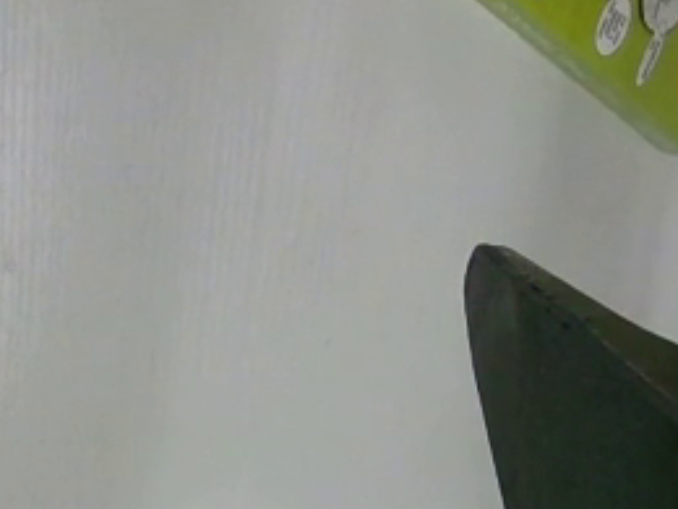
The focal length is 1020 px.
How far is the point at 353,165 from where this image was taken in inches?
15.17

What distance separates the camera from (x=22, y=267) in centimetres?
30.1

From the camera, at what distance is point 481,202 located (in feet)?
1.456

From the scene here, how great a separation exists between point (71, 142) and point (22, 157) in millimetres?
17

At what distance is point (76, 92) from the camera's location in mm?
296

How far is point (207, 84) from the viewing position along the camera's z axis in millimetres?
329

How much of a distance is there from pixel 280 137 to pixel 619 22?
168mm

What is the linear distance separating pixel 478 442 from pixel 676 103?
180mm

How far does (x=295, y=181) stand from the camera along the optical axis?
36.8 cm

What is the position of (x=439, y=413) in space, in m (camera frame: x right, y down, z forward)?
(0.042, 0.068, 0.466)

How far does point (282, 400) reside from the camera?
39.5cm

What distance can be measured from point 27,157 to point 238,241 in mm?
90

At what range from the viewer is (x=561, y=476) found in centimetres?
11.6

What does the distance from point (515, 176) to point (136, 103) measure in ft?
0.652

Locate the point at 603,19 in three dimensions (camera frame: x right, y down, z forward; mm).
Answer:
(107, -97, 429)

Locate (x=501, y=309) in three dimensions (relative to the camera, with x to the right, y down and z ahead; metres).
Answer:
(0.020, 0.007, 0.136)

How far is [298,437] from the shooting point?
0.408 meters
